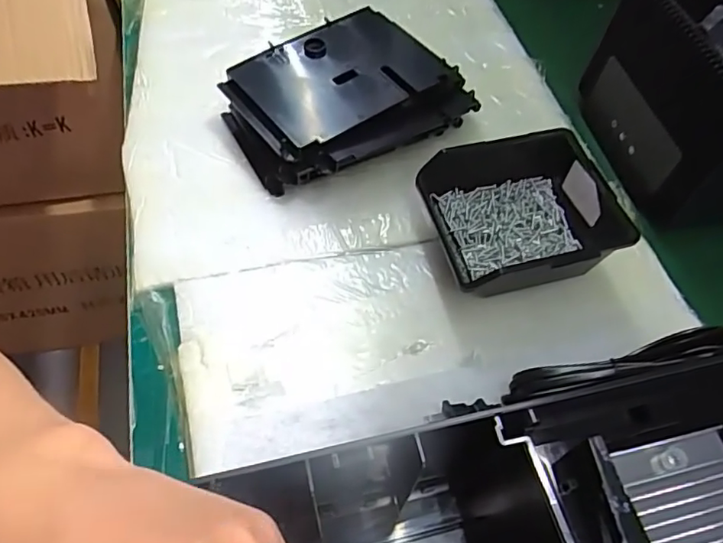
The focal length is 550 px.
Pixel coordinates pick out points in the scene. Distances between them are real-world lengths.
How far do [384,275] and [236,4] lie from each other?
0.395 metres

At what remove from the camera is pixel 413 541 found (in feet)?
1.096

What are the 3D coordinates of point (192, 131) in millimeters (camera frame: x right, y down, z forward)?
(-161, -134, 525)

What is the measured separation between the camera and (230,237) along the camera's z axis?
458 millimetres

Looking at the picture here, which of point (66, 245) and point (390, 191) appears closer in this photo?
point (390, 191)

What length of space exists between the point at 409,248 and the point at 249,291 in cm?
13.5

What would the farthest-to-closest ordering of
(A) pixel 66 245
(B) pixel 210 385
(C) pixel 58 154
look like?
(A) pixel 66 245
(C) pixel 58 154
(B) pixel 210 385

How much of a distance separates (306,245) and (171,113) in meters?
0.205

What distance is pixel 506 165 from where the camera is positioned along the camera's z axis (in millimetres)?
462

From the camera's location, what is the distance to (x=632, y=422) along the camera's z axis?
0.965 feet

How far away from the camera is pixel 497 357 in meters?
0.406

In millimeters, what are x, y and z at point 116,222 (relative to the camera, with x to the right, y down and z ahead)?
(-394, -79, 886)

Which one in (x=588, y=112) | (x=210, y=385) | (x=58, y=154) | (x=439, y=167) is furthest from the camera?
(x=58, y=154)

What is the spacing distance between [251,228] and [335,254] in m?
0.076

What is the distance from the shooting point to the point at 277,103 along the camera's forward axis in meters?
0.478

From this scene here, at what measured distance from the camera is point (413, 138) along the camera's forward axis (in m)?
0.500

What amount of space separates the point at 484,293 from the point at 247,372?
19.1cm

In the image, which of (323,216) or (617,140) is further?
(617,140)

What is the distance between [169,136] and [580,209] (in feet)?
1.226

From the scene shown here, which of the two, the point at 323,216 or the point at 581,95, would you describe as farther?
the point at 581,95

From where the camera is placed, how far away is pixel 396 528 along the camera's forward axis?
33.6cm

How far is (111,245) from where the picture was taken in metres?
0.928

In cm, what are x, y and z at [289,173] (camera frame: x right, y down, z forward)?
(-6.0, -8.1, 45.9)
